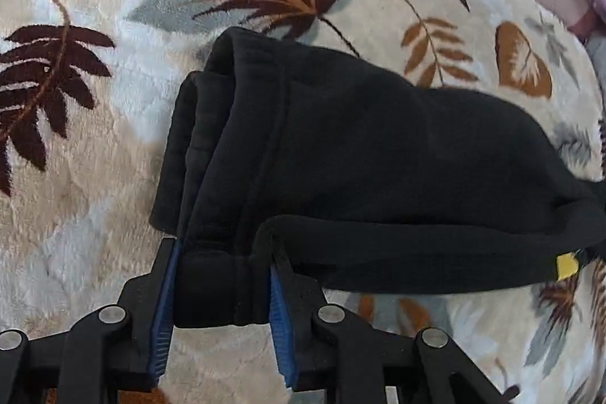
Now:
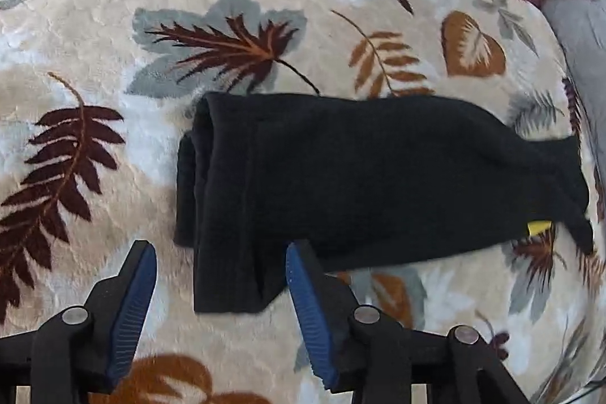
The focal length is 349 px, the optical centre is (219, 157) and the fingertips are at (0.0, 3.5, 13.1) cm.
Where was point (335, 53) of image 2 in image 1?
[385, 28]
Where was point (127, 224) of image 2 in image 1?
[91, 185]
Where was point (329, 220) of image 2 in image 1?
[356, 212]
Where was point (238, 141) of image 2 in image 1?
[265, 90]
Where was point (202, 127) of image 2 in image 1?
[215, 73]
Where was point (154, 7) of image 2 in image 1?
out of view
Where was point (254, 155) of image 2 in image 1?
[284, 112]
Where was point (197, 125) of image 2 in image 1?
[209, 71]
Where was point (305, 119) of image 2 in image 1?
[350, 83]
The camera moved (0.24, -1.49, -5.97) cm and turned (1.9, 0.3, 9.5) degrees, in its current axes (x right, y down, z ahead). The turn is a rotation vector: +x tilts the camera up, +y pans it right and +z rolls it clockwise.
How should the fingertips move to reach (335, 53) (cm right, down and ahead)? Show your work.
Same point in image 1: (385, 28)
Lens distortion: too large to triangulate
Depth by eye ≈ 28.5 cm
Right of the camera ≈ 10.2 cm
Down from the camera ≈ -9.2 cm
From the fingertips = (right, down, depth) - fingertips = (10.2, -9.2, 28.5) - (0.0, 3.5, 13.1) = (10.2, -12.7, 15.4) cm
Would the fingertips close on that exact spot? no
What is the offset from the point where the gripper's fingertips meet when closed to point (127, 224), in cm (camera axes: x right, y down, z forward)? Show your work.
Same point in image 1: (91, 185)
Lens distortion: small
With the camera's turn undone = (91, 185) rotated by (-1.9, -0.3, -9.5) degrees = (96, 218)
Disparity in x = 96 - 127 = -31 px
Pixels from centre = 96 - 219 = -123 px
Depth = (focal length × move right - pixels from centre × move ahead) / disparity = (349 × 0.24 - (-123) × (-5.97)) / (-31) = (83.76 - 734.31) / (-31) = -650.55 / (-31) = 21.0 cm
Right of the camera ≈ -5.8 cm
Down from the camera ≈ 4.2 cm
From the fingertips = (right, down, depth) - fingertips = (-5.8, 4.2, 21.0) - (0.0, 3.5, 13.1) = (-5.8, 0.7, 7.9) cm
Would the fingertips close on that exact spot? no
